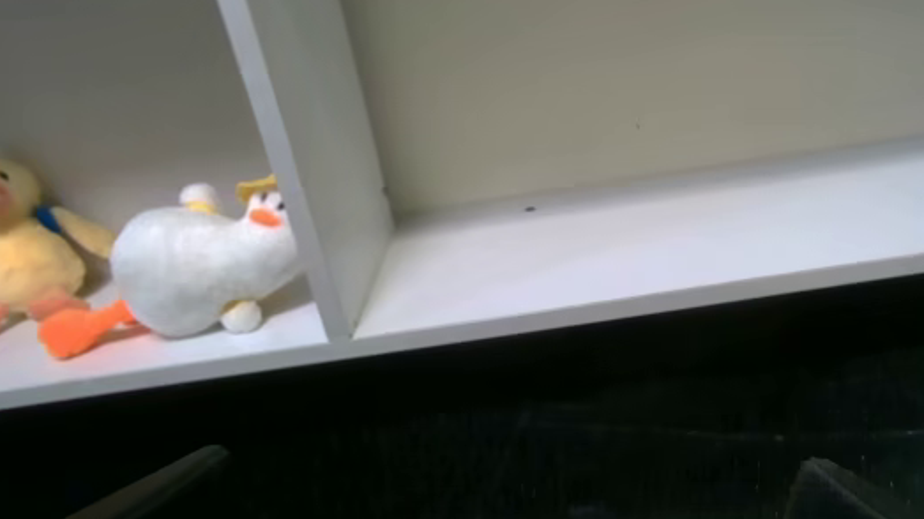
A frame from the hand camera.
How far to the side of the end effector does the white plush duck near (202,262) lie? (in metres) Left 0.186 metres
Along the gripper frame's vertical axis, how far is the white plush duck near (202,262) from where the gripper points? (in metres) Down 0.073 metres
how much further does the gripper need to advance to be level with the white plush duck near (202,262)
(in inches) 8.8 inches
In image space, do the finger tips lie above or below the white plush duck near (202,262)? Below
